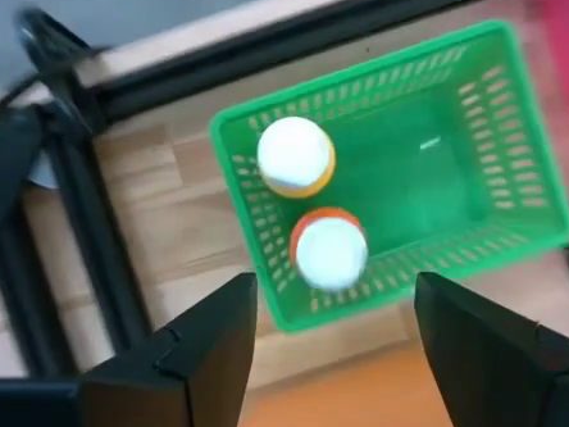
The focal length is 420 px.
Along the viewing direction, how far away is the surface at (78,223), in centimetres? 24.3 cm
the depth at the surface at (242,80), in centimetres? 25.5 cm
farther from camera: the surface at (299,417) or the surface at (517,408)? The surface at (299,417)
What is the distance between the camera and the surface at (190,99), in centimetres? 25.8 cm
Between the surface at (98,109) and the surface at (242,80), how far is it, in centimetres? 8.5 cm
